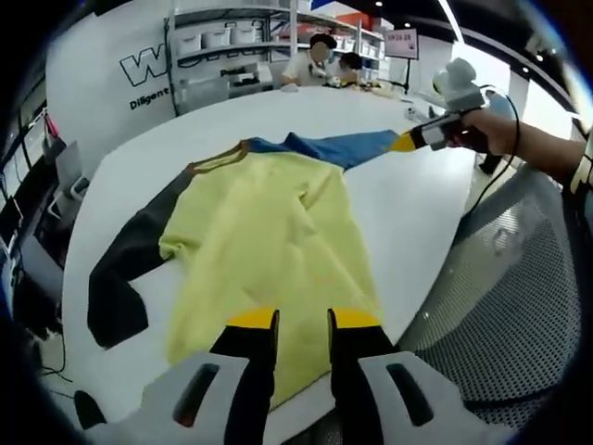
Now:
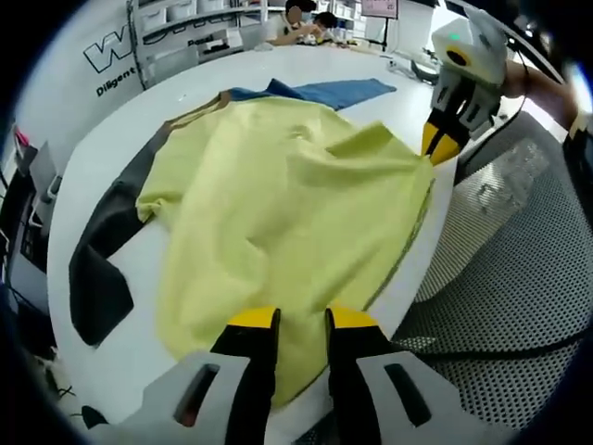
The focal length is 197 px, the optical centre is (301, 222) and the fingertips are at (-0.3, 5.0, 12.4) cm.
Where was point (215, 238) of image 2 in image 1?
[222, 289]
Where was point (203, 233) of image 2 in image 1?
[213, 283]
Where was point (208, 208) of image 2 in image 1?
[219, 262]
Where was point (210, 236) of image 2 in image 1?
[218, 287]
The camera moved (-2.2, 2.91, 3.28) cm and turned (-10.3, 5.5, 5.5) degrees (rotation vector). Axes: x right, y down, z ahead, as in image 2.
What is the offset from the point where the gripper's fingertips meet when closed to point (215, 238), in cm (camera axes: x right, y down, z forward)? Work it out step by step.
Match in image 1: (222, 289)
Lens distortion: too large to triangulate
Depth by eye ≈ 14.0 cm
Right of the camera ≈ -6.5 cm
Down from the camera ≈ 1.3 cm
From the fingertips = (right, down, depth) - fingertips = (-6.5, 1.3, 14.0) - (-0.3, 5.0, 12.4) = (-6.2, -3.7, 1.6) cm
Between the fingers? no
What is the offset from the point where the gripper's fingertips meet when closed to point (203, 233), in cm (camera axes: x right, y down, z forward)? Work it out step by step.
Match in image 1: (213, 283)
Lens distortion: too large to triangulate
Depth by eye ≈ 14.1 cm
Right of the camera ≈ -7.7 cm
Down from the camera ≈ 0.9 cm
From the fingertips = (right, down, depth) - fingertips = (-7.7, 0.9, 14.1) - (-0.3, 5.0, 12.4) = (-7.4, -4.1, 1.7) cm
Between the fingers? no
